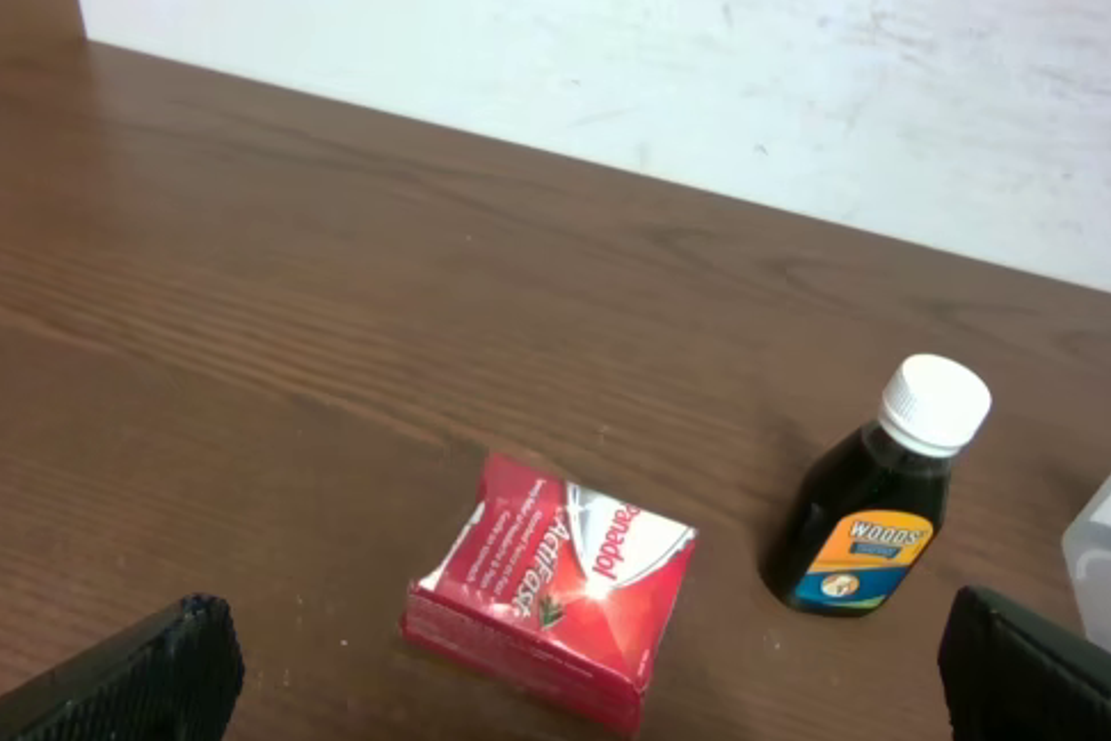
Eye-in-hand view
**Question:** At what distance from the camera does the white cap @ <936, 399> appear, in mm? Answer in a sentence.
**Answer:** From the lens, the white cap @ <936, 399> is about 234 mm away.

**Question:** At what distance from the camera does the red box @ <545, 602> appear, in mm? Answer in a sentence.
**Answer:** From the lens, the red box @ <545, 602> is about 242 mm away.

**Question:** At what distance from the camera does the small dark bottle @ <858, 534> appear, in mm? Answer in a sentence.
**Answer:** From the lens, the small dark bottle @ <858, 534> is about 266 mm away.

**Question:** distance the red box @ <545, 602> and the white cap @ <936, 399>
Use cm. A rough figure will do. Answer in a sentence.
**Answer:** The 3D distance between the red box @ <545, 602> and the white cap @ <936, 399> comes to 14 cm.

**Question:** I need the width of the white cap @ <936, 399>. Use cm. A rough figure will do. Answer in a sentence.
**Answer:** From the image, the width of the white cap @ <936, 399> is estimated at 3 cm.

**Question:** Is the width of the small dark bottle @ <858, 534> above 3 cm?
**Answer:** Yes

